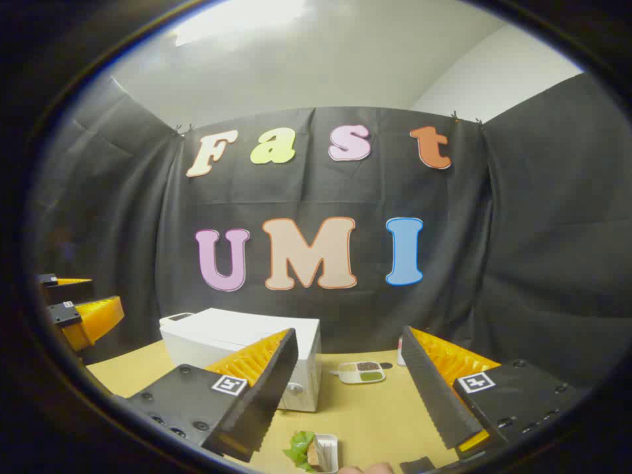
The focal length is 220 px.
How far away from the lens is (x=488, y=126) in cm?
70.5

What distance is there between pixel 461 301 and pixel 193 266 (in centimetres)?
125.7

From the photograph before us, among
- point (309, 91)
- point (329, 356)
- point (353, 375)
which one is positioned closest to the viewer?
point (353, 375)

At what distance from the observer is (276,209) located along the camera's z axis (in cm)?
85.7

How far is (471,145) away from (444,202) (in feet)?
1.47

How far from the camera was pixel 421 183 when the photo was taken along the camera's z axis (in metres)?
0.82

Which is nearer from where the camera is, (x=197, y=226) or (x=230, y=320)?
(x=230, y=320)

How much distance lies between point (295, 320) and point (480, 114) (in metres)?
1.64

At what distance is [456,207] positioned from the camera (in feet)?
2.58

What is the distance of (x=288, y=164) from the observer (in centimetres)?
87.7

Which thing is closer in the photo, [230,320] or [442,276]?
[230,320]

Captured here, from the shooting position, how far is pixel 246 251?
84.6 cm

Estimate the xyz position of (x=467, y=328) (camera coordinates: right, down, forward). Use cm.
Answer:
(72.0, 52.0, 74.4)

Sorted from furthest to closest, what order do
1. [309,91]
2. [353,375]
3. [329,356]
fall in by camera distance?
[309,91]
[329,356]
[353,375]

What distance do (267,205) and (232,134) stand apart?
0.53m

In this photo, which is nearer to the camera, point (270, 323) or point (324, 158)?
point (270, 323)

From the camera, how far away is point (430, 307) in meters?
0.76

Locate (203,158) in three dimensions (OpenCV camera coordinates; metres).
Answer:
(-0.607, -0.456, 0.926)

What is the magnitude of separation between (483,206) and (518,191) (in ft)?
0.70

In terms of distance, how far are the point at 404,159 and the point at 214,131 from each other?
1.03 m

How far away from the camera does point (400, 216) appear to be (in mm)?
816

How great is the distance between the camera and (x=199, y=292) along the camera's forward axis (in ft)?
2.77

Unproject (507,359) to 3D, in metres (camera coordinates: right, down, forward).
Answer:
(0.782, 0.609, 0.457)
